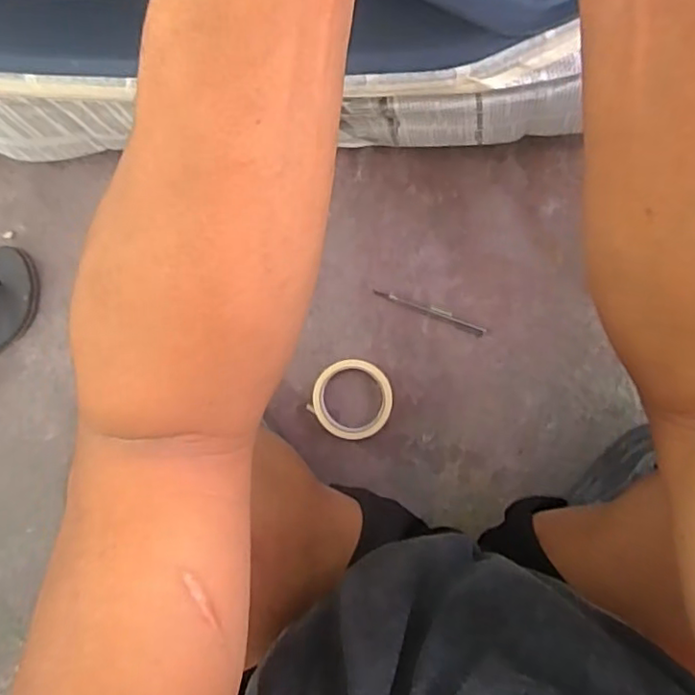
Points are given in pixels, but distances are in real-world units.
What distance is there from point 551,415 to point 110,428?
1.990 feet

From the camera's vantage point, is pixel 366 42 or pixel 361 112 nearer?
pixel 366 42

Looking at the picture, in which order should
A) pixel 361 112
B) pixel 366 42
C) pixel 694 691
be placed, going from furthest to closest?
1. pixel 361 112
2. pixel 366 42
3. pixel 694 691

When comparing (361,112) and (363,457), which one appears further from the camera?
(363,457)

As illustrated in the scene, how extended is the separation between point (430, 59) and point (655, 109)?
38.9 centimetres

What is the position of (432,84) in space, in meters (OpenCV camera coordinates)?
(0.077, -0.237, 0.549)

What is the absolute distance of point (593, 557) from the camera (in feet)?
1.490

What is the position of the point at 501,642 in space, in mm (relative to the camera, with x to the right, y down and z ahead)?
(77, 148, 304)

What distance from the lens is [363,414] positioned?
2.491 feet

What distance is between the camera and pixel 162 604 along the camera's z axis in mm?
221

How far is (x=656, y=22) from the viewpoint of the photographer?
0.176 m

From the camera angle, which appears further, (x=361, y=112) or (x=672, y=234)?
(x=361, y=112)

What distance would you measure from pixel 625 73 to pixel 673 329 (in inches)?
4.31

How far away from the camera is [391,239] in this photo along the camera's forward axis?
753mm

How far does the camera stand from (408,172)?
0.749 m

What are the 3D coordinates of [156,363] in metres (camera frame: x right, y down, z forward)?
(-0.072, 0.006, 0.231)

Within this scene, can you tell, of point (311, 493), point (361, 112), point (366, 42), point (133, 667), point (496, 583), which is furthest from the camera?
point (361, 112)

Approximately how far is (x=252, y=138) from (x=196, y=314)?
0.067 metres

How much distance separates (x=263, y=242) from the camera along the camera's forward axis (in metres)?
0.208

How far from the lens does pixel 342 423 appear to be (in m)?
0.765

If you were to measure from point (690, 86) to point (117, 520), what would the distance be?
0.247m

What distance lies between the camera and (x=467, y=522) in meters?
0.762

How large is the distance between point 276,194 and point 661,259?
0.146m
